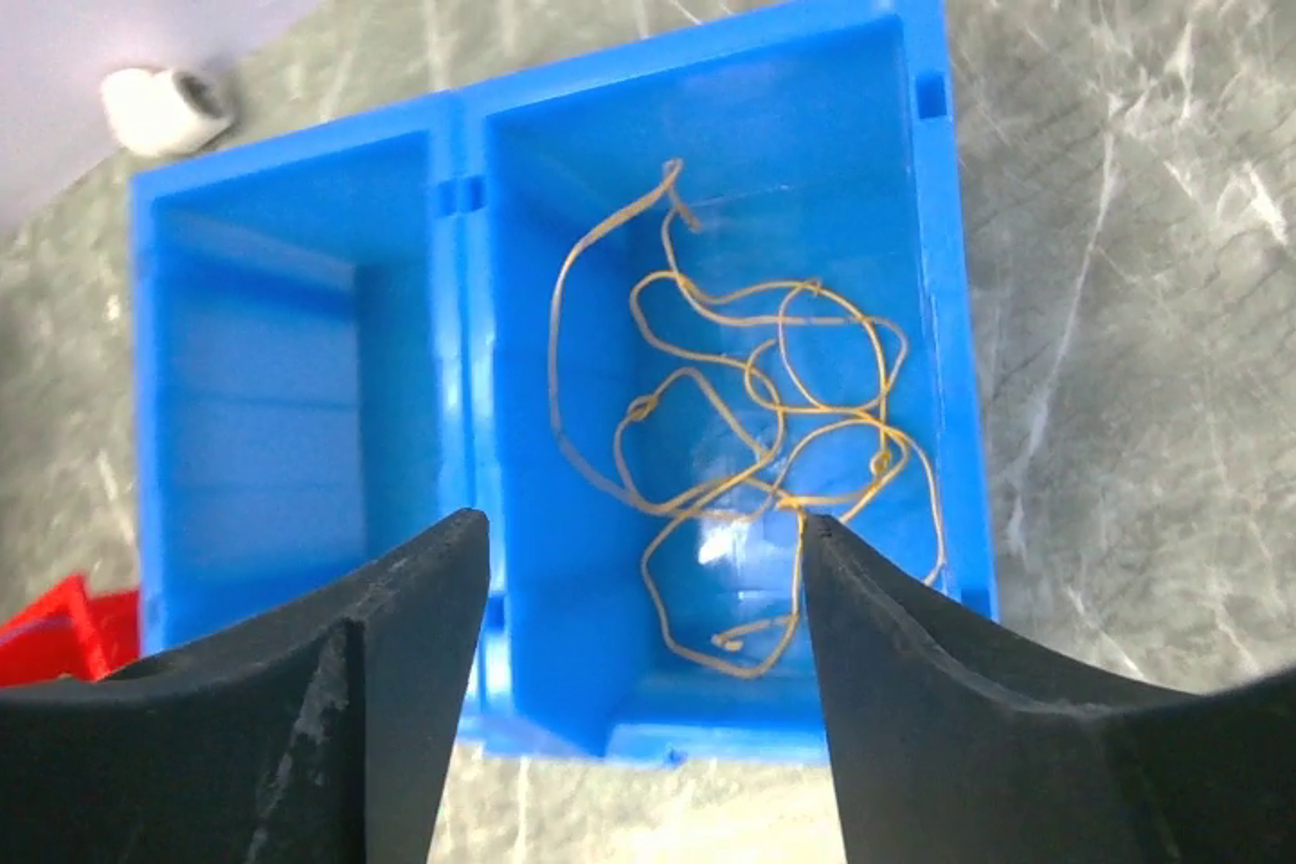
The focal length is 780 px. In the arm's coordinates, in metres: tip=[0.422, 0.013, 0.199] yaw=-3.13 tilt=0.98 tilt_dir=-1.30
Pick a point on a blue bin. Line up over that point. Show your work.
Blue bin: pixel (461, 236)
Spot straight below the gripper: (822, 499)
Offset right in the image ≈ -0.094 m
Offset up in the image ≈ 0.087 m
Image right, in the arm's axes = (cos(yaw), sin(yaw)) = (cos(-3.13), sin(-3.13)) = (-1.000, -0.012)
Image up, in the arm's axes = (-sin(yaw), cos(yaw)) = (0.012, -1.000)
Move = offset right × image right + offset up × image up = -0.094 × (-1.000, -0.012) + 0.087 × (0.012, -1.000) = (0.095, -0.086) m
Goal = tip + move = (0.422, 0.013) + (0.095, -0.086) = (0.517, -0.073) m
Distance to move = √(0.095² + (-0.086)²) = 0.128 m
Already lined up (within 0.02 m)? 0.128 ≥ 0.02, so no
